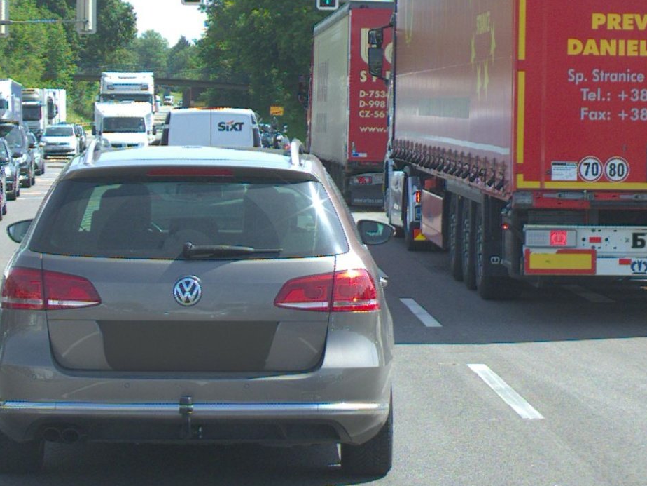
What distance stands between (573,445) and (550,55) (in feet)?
23.1

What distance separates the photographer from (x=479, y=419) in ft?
42.7

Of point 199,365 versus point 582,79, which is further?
point 582,79

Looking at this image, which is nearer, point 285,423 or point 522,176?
point 285,423

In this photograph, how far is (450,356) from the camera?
54.1 ft

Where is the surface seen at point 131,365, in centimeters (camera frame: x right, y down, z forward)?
(-74, 47, 933)

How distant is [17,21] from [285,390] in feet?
234

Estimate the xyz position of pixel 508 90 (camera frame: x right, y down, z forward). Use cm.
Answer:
(161, -131, 2086)

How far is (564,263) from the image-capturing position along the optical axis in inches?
736

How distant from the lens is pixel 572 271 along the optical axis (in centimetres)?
1862

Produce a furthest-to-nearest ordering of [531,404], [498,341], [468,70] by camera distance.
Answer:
[468,70], [498,341], [531,404]

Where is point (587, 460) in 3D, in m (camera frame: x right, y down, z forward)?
(1.25, 1.02, 11.39)

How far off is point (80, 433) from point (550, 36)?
11.9 metres

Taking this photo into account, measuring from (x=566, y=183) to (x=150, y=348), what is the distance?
9.45 m

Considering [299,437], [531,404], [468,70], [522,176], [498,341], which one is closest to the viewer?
[299,437]

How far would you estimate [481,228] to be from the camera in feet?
79.0

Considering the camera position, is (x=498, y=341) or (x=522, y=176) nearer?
(x=498, y=341)

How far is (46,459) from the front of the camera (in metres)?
10.3

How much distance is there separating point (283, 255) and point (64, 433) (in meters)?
1.11

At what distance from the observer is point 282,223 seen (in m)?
9.63

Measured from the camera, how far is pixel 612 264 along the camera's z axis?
18696 millimetres

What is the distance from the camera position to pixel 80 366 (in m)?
9.42

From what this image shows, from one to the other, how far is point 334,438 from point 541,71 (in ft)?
29.7
